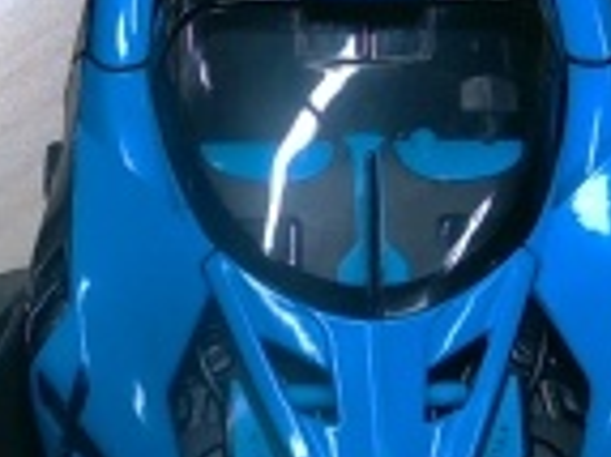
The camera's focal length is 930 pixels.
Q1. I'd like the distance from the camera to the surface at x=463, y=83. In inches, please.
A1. That's 3.2 in.

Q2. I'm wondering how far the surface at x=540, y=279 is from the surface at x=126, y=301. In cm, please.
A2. My estimate is 3.5 cm.

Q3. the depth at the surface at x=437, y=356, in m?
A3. 0.075 m.

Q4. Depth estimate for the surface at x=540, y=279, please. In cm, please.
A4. The camera is 7.8 cm from the surface at x=540, y=279.

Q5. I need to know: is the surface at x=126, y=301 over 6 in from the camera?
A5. No

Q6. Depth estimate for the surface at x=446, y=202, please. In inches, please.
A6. It's about 3.1 in away.

